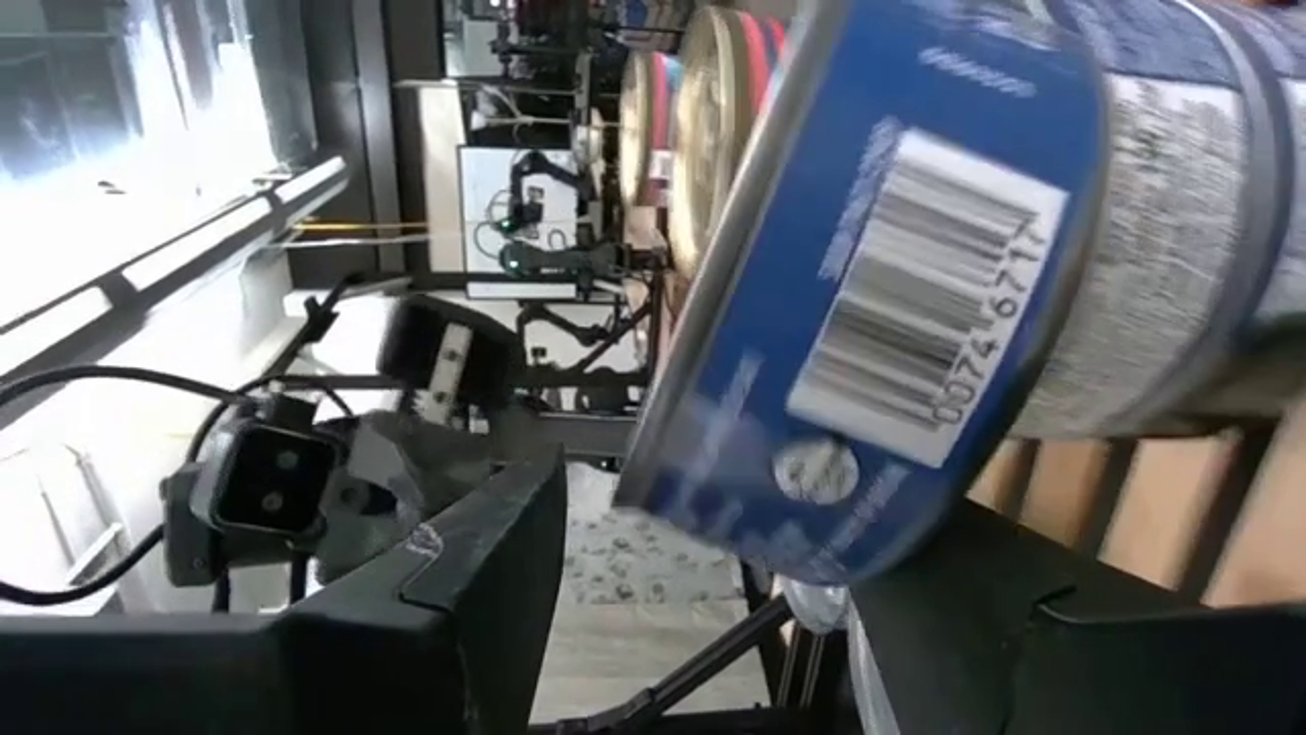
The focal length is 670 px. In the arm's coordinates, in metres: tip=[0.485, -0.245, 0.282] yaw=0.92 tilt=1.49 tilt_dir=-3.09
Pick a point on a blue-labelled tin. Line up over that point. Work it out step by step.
Blue-labelled tin: pixel (960, 266)
Spot straight below the gripper: (1277, 499)
Gap right in the image ≈ 0.055 m (measured in the arm's xy plane; from this camera angle, the point appears left of the landing spot)
Gap up in the image ≈ 0.003 m
Image right, in the arm's axes = (cos(yaw), sin(yaw)) = (cos(0.92), sin(0.92)) = (0.606, 0.796)
Image up, in the arm's axes = (-sin(yaw), cos(yaw)) = (-0.796, 0.606)
Move = gap right × image right + gap up × image up = 0.055 × (0.606, 0.796) + 0.003 × (-0.796, 0.606) = (0.031, 0.046) m
Target = tip + move = (0.485, -0.245) + (0.031, 0.046) = (0.516, -0.199) m
Distance to move = √(0.031² + 0.046²) = 0.055 m
Lined up before moving (within 0.02 m)? 0.055 ≥ 0.02, so no
